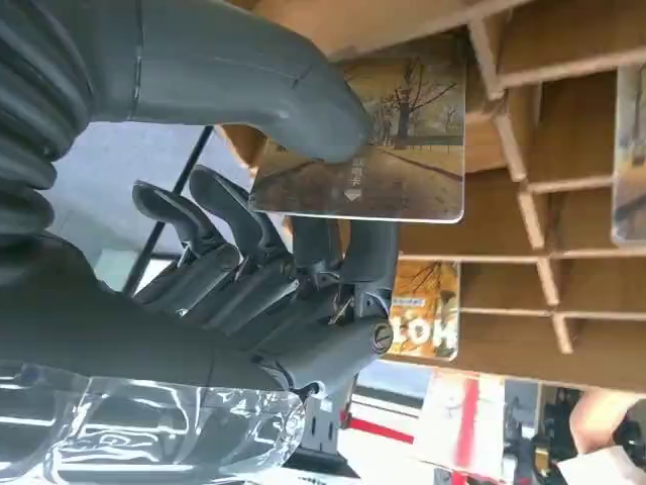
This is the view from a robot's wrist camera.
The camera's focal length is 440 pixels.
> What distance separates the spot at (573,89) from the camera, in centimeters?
About 13.4 centimeters from the camera.
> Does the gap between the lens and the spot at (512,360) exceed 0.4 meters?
no
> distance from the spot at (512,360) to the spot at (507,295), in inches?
About 1.2 inches.
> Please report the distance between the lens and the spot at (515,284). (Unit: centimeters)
About 16.2 centimeters from the camera.
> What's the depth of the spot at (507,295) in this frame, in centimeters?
Approximately 16.2 centimeters.
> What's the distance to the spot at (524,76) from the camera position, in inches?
It's 4.3 inches away.
